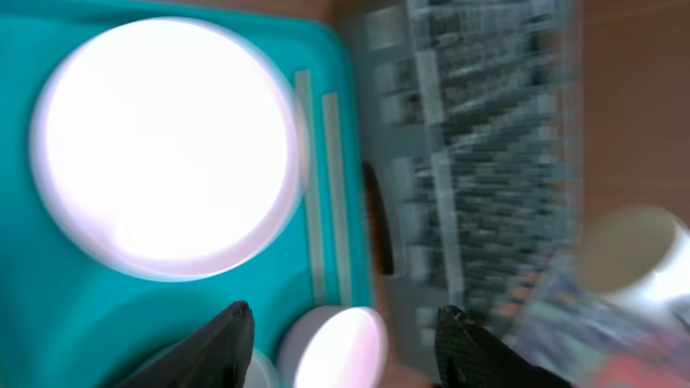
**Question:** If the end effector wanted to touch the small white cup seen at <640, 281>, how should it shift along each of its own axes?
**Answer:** 275 mm right, 143 mm down, 185 mm forward

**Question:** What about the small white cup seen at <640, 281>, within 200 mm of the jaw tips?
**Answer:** No

